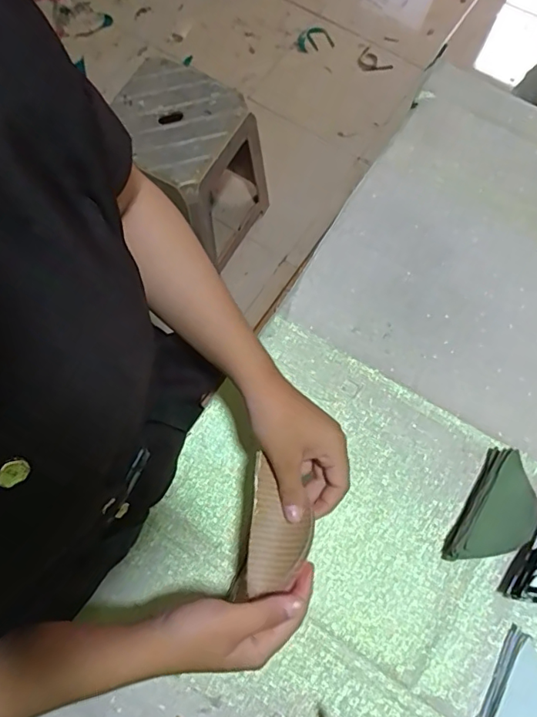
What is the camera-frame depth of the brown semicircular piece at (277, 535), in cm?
41.2
